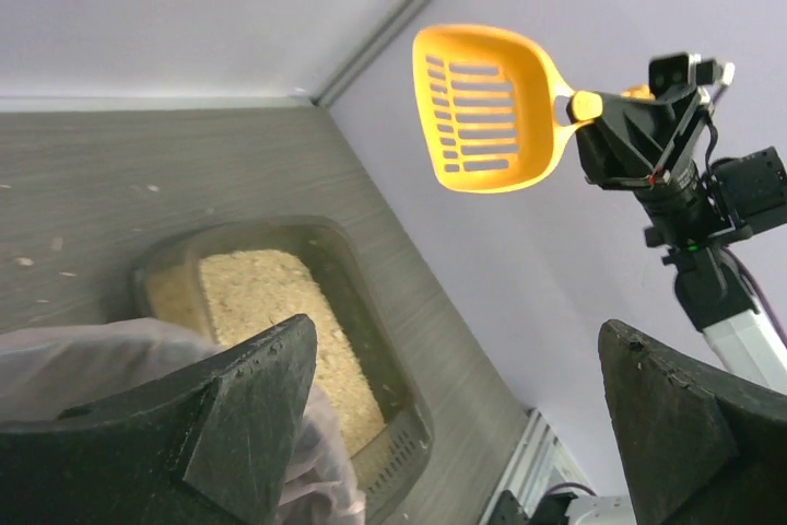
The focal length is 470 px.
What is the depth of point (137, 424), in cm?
6.7
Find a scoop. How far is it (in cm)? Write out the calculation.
Position in the image: (491, 84)
Endpoints: (507, 31), (507, 190)
Size in the image = 190 - 31 = 159 px
Actual size ~ 10.6 cm
Distance = focal length * actual size / size in the image = 470 * 10.6 / 159 = 31.3 cm
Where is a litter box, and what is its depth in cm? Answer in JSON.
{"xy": [390, 462], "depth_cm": 52.7}
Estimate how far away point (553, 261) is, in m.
0.828
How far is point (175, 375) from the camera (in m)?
0.095
